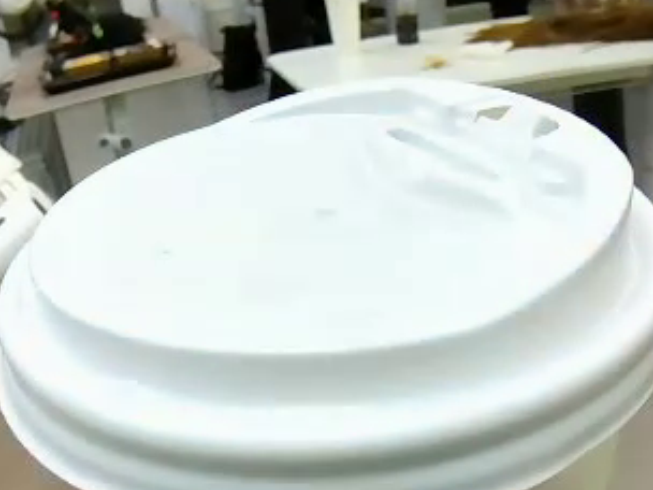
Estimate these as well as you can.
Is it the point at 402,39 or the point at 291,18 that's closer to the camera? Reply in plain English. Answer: The point at 402,39 is nearer.
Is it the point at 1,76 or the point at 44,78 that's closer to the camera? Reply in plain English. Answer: The point at 44,78 is nearer.
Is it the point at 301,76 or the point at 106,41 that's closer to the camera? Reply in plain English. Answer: The point at 301,76 is nearer.
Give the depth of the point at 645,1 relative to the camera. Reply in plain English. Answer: Roughly 2.16 meters from the viewpoint.
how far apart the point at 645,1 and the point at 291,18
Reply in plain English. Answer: Roughly 2.78 meters in a straight line.
